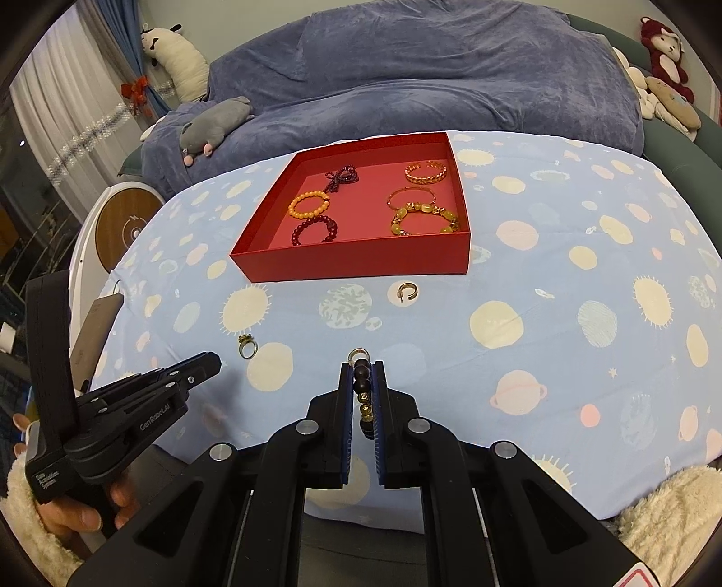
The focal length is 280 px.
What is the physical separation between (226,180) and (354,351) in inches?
22.16

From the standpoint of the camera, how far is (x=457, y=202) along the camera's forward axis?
0.282 meters

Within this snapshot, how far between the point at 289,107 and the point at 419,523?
1489mm

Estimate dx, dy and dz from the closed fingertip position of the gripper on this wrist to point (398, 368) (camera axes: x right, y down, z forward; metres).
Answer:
(0.026, 0.013, 0.082)

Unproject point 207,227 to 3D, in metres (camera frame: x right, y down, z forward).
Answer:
(-0.275, -0.135, 0.430)

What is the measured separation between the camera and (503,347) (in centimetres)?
19.8

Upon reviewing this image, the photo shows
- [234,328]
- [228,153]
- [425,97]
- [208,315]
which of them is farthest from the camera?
[228,153]

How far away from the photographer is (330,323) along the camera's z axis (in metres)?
0.252

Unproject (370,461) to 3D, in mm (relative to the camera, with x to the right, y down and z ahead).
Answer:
(5, 110, 174)

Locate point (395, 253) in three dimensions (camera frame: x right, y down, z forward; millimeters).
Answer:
(29, -43, 239)

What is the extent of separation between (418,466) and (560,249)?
277 millimetres

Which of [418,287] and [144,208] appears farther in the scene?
[144,208]

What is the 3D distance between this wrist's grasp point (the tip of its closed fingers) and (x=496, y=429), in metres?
0.110

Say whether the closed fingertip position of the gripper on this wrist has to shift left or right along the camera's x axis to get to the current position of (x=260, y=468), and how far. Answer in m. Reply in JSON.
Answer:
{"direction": "left", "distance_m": 0.025}

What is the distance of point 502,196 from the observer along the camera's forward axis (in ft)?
0.986

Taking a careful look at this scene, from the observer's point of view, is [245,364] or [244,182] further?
[244,182]

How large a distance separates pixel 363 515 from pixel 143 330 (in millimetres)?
379

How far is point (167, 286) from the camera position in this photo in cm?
36.2

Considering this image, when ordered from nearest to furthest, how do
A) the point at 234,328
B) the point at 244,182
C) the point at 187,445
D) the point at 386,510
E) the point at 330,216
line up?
the point at 386,510 < the point at 187,445 < the point at 234,328 < the point at 330,216 < the point at 244,182

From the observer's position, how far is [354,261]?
0.836ft

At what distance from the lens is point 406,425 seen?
72 mm

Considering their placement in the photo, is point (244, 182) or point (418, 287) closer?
point (418, 287)

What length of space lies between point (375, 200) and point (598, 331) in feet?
0.977

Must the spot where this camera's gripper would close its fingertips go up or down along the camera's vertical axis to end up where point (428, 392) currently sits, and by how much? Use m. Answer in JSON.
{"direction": "down", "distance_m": 0.028}

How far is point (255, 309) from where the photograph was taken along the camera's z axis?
0.933ft

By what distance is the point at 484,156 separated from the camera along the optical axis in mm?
367
